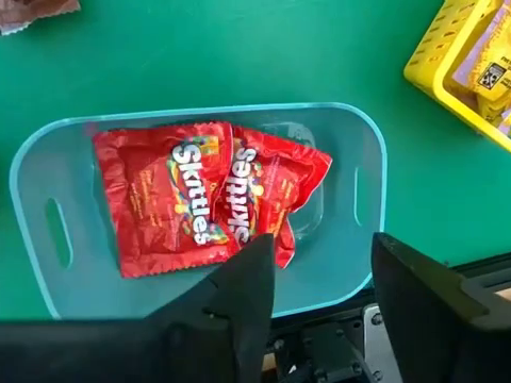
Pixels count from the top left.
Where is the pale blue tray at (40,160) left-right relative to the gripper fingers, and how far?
Left by 4.4 inches
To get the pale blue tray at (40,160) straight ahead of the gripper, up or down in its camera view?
Up
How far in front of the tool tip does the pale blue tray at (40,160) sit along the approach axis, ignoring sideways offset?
1.4 inches
